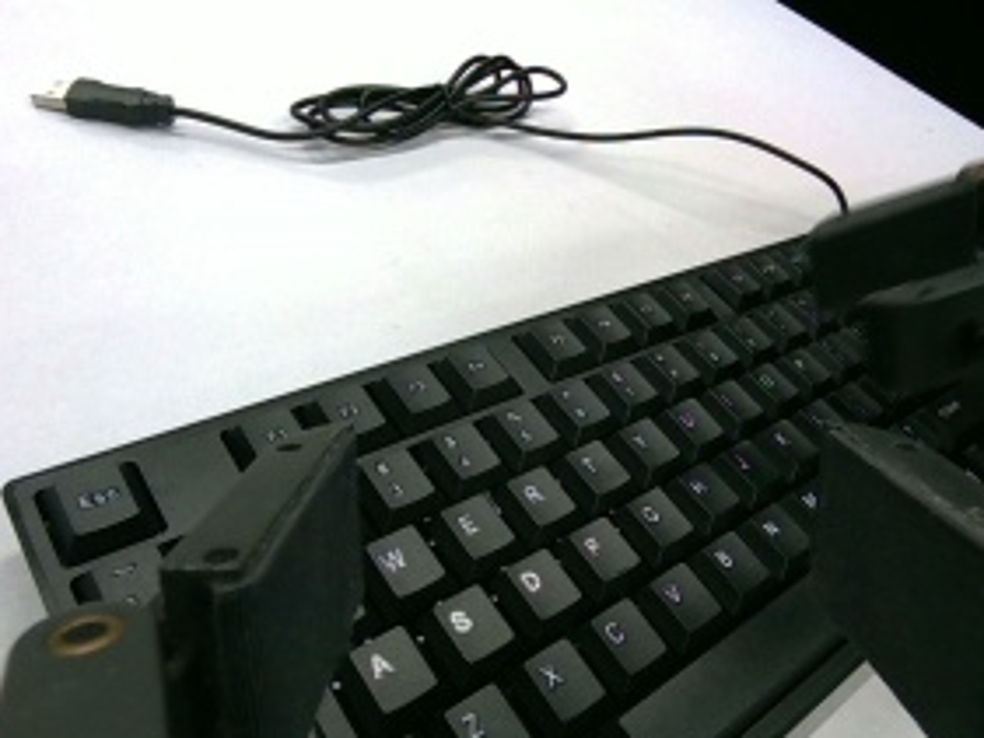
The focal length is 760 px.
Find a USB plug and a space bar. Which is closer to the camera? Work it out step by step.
USB plug: at (92, 99), depth: about 25.8 cm
Space bar: at (674, 729), depth: about 15.5 cm
Depths: 15.5 < 25.8
Answer: space bar
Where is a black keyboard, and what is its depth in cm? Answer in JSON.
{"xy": [597, 645], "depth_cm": 16.3}
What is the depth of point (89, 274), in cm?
21.3
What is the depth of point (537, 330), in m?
0.22
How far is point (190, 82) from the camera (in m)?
0.30
